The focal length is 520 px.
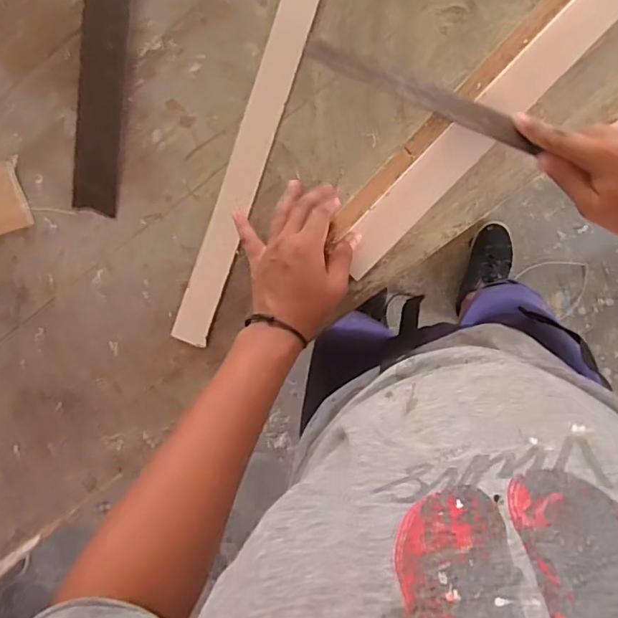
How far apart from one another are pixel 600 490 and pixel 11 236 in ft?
1.950

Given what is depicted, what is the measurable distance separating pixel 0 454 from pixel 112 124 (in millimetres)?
386

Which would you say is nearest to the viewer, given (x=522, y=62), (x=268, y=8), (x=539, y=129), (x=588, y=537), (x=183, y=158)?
(x=588, y=537)

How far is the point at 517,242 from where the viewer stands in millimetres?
1222

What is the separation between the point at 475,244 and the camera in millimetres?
1240

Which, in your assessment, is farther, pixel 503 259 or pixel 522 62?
pixel 503 259

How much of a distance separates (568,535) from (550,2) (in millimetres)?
411

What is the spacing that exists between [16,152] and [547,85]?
0.551 m

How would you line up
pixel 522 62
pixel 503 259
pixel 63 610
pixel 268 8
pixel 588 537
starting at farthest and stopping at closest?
1. pixel 503 259
2. pixel 268 8
3. pixel 522 62
4. pixel 63 610
5. pixel 588 537

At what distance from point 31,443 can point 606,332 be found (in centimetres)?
120.8

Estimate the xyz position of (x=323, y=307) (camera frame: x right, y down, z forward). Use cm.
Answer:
(1.6, -0.4, 45.5)

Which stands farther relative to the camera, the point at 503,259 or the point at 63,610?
the point at 503,259

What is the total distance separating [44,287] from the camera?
59.7 cm

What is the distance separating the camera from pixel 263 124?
0.509 m

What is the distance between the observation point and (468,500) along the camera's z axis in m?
0.265

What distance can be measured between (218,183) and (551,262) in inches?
38.39

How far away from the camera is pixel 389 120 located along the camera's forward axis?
1.594 feet

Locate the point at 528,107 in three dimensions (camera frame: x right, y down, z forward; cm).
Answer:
(20.7, -18.9, 44.4)

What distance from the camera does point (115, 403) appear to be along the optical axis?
1.967 feet

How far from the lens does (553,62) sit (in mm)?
437

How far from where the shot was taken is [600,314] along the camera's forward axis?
1.221m

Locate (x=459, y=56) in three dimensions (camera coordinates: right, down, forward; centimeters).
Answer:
(14.6, -24.4, 45.8)

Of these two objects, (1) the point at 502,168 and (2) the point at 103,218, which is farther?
(2) the point at 103,218
